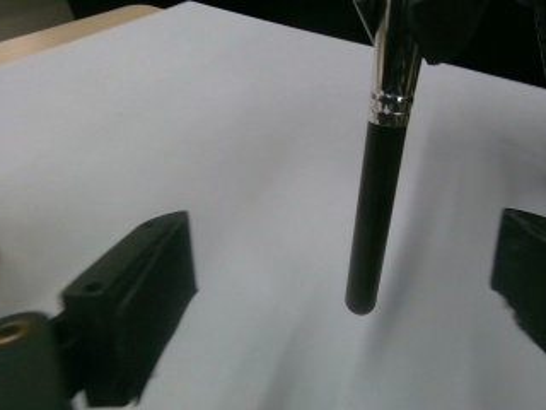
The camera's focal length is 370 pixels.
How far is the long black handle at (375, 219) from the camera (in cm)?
11.6
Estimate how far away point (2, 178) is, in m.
0.235
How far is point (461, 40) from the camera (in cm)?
9.6
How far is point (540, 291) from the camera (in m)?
0.075
